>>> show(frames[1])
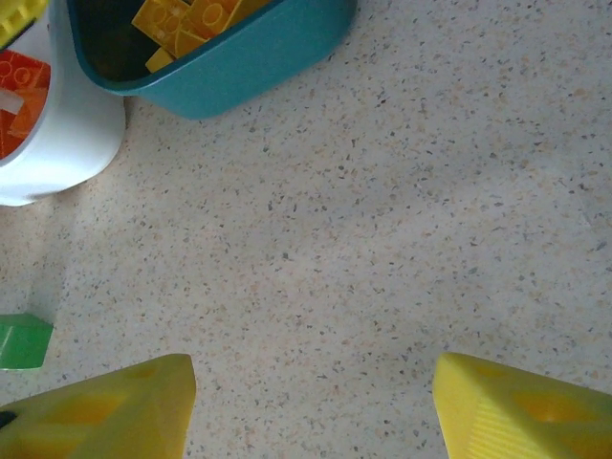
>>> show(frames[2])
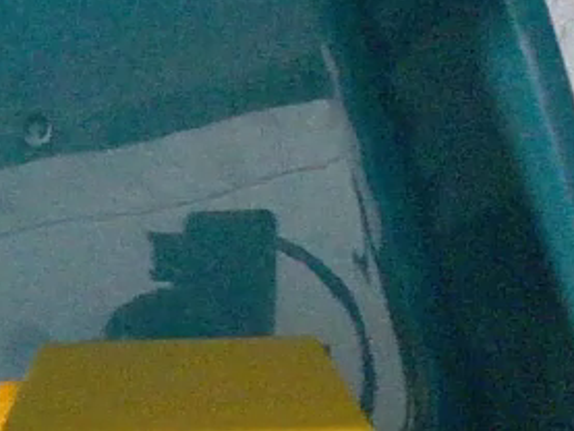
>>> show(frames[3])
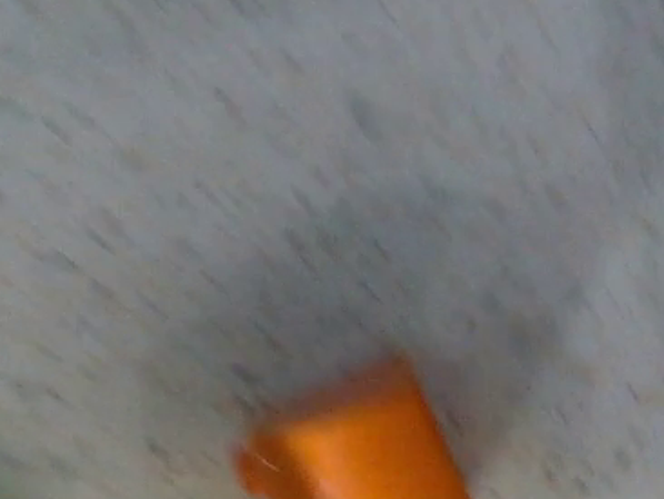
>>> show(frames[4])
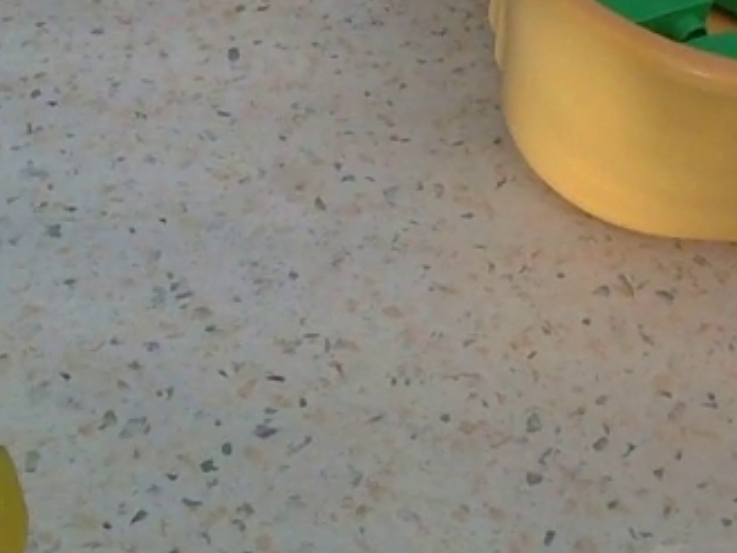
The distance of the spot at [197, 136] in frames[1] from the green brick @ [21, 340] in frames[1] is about 19.0cm.
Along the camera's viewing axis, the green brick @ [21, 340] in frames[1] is 26.0cm out.
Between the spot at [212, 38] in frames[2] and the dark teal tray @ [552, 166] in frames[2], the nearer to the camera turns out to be the dark teal tray @ [552, 166] in frames[2].
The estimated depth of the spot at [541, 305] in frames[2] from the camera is 13.1cm.
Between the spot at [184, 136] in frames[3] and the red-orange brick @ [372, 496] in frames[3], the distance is 6.8cm.
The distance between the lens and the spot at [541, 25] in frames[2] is 12.0cm.
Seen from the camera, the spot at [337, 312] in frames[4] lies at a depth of 19.3cm.
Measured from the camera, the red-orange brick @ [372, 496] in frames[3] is 9.8cm away.
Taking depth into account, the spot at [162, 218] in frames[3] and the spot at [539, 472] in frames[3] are 8.1cm apart.
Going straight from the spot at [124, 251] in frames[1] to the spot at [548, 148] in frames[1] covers 26.2cm.
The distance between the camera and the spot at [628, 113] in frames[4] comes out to 16.5cm.
